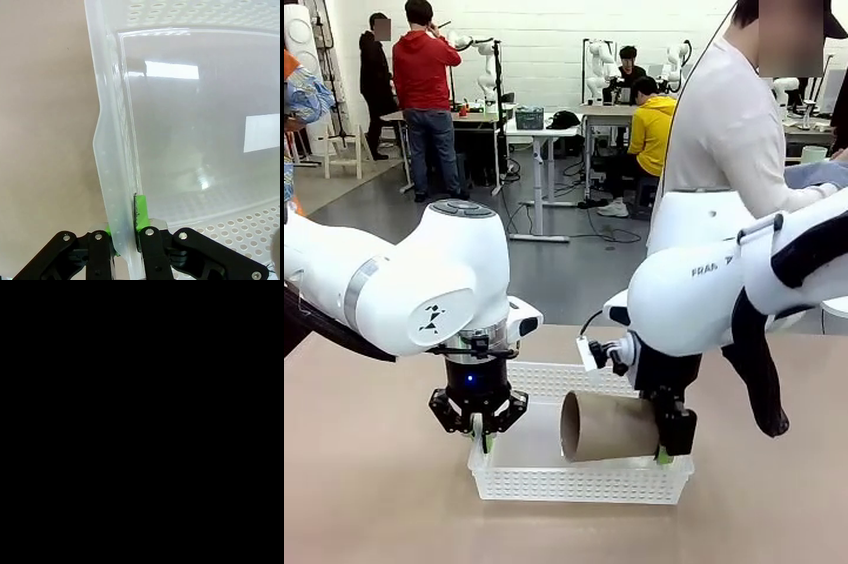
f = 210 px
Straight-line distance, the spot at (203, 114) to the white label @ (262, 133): 7.6 centimeters.
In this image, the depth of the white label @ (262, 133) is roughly 20.2 centimeters.
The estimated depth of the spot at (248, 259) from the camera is 7.0 centimeters.
